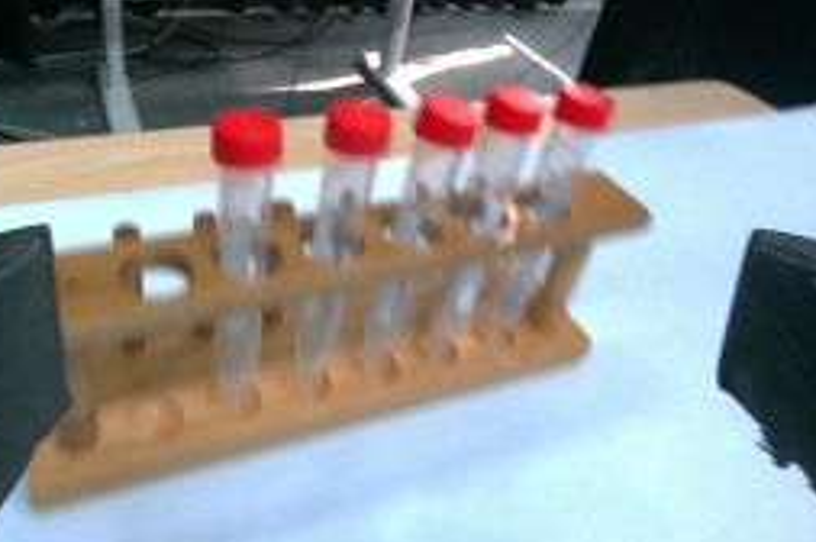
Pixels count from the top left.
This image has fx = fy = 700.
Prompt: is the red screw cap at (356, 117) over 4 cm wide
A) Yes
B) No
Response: B

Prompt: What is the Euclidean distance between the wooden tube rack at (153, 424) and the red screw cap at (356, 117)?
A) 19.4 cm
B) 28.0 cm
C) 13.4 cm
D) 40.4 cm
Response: C

